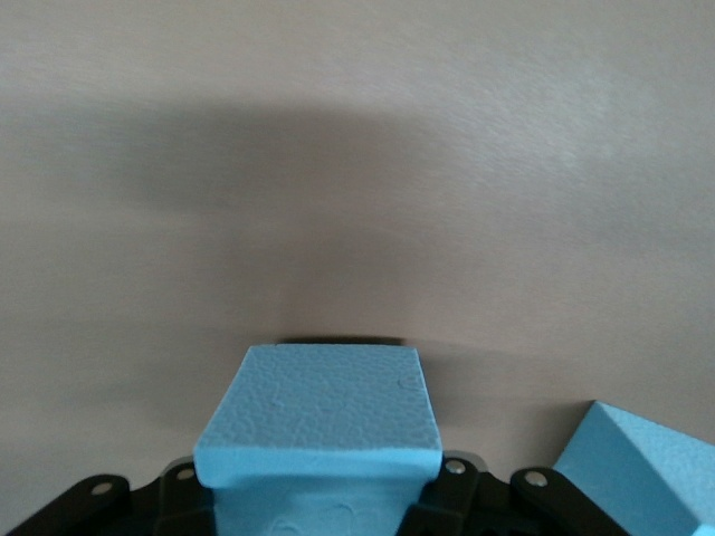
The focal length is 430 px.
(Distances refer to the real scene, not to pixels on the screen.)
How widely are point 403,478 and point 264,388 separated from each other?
4.4 cm

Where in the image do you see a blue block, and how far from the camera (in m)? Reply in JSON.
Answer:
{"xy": [320, 429], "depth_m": 0.101}

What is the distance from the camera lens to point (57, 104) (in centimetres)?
14.0

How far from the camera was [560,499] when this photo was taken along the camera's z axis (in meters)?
0.098

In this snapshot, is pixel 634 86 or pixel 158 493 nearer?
pixel 158 493

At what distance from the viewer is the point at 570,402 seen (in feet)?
0.543

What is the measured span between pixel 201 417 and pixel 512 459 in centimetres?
12.6

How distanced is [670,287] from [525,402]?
6.6cm

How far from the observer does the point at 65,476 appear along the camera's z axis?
18.3 centimetres

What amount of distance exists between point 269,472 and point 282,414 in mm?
14

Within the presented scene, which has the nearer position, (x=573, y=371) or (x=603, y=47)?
(x=603, y=47)

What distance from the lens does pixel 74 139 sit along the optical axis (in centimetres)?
14.3

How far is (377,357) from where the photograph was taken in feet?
0.458

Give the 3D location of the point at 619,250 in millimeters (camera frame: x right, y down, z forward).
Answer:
(89, -7, 148)

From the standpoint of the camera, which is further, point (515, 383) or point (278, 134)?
point (515, 383)

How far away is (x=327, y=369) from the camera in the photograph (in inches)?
5.13

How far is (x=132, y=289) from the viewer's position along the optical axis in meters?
0.158

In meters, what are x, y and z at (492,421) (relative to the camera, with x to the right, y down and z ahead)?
(0.052, 0.060, 0.169)
